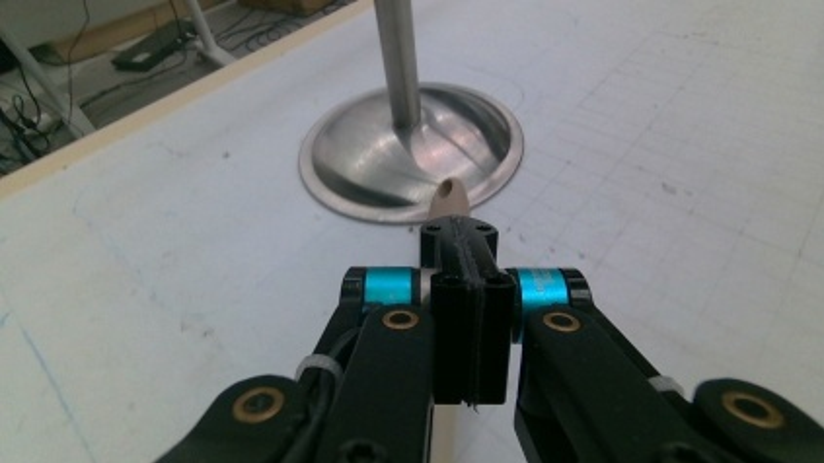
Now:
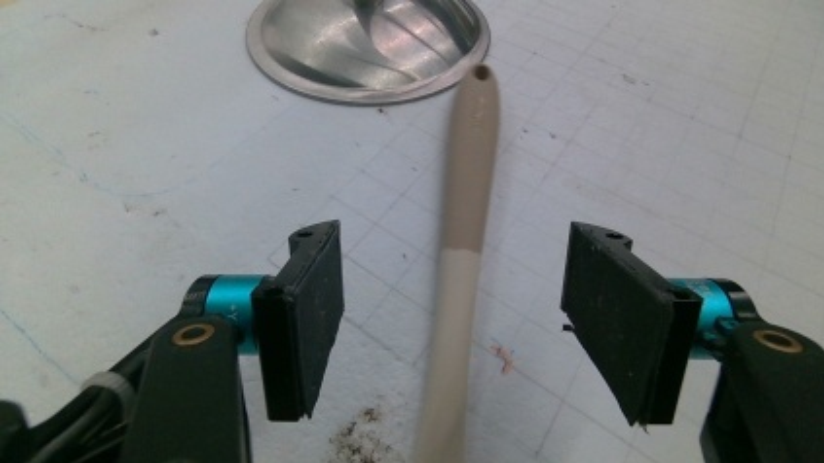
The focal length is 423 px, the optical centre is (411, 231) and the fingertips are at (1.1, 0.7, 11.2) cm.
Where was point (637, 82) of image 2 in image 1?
[679, 192]
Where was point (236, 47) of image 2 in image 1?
[291, 168]
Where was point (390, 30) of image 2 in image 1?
[430, 144]
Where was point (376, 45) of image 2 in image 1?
[417, 160]
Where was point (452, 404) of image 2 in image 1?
out of view
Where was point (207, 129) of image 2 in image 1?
[256, 250]
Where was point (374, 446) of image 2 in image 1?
out of view
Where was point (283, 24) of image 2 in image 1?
[330, 146]
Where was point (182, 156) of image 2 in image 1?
[233, 277]
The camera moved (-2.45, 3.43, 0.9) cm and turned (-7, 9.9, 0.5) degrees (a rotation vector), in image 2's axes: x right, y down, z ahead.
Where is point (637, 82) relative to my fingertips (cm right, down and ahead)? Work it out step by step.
Same point in image 1: (679, 192)
Lens distortion: small
Without the rotation = (679, 192) rotated by (7, -9.9, -0.5) degrees = (589, 143)
Shift in y = 143 - 82 = 61 px
Pixels from centre = 143 - 231 = -88 px
Depth = (focal length * move down - pixels from centre * move ahead) / shift = (423 * 3.43 - (-88) * 0.9) / 61 = (1450.89 - (-79.2)) / 61 = 1530.09 / 61 = 25.1 cm
Right of the camera ≈ 13.6 cm
Down from the camera ≈ -9.0 cm
Offset = (right, down, depth) - fingertips = (13.6, -9.0, 25.1) - (1.1, 0.7, 11.2) = (12.5, -9.7, 13.9) cm
Between the fingers? no
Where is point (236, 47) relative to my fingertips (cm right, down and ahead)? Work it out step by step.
Same point in image 1: (291, 168)
Lens distortion: small
Without the rotation = (291, 168) rotated by (7, -9.9, -0.5) degrees = (201, 109)
Shift in y = 109 - 47 = 62 px
Pixels from centre = 109 - 231 = -122 px
Depth = (focal length * move down - pixels from centre * move ahead) / shift = (423 * 3.43 - (-122) * 0.9) / 62 = (1450.89 - (-109.8)) / 62 = 1560.69 / 62 = 25.2 cm
Right of the camera ≈ -10.5 cm
Down from the camera ≈ -11.1 cm
Offset = (right, down, depth) - fingertips = (-10.5, -11.1, 25.2) - (1.1, 0.7, 11.2) = (-11.6, -11.8, 14.0) cm
Between the fingers? no
